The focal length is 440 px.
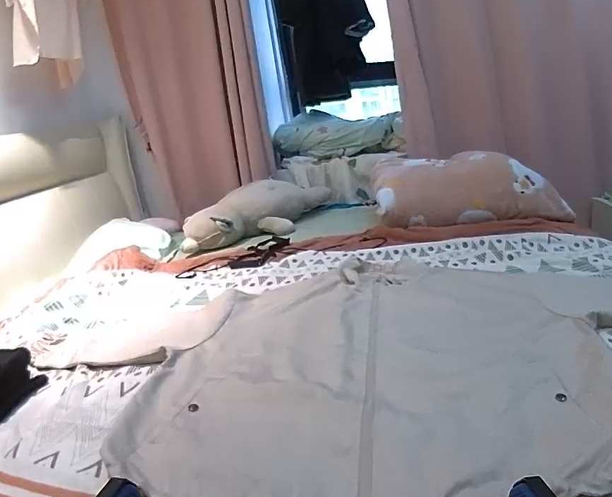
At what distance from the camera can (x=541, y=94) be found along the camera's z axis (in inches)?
66.24

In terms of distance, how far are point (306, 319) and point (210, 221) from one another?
888 millimetres

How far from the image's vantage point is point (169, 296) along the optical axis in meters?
1.116

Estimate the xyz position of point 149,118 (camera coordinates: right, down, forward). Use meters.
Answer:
(-0.756, -0.674, 1.980)

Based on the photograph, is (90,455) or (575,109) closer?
(90,455)

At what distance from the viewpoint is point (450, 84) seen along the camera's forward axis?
178.1 cm

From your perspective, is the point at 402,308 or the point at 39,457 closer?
the point at 39,457

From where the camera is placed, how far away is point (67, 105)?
5.891 feet

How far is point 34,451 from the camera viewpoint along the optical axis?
1.551ft

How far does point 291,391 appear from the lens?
54.0cm

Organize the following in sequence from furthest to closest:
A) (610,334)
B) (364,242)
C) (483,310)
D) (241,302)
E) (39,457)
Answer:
(364,242) > (241,302) > (483,310) > (610,334) > (39,457)

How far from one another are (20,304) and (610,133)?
97.75 inches

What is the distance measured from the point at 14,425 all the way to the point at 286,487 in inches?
19.47

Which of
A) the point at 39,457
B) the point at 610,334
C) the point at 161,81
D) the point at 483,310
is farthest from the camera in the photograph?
the point at 161,81

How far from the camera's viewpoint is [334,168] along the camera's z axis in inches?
80.80

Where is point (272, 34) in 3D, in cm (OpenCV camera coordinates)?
(-21.6, -138.3, 252.0)

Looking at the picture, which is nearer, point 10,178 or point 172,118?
point 10,178

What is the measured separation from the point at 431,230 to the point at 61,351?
1057 millimetres

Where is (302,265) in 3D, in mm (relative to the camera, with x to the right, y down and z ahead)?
(-8, 45, 1148)

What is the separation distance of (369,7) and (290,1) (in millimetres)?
626

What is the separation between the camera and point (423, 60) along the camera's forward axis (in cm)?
176.0

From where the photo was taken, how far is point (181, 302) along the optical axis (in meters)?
1.035

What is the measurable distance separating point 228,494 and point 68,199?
1.624 meters
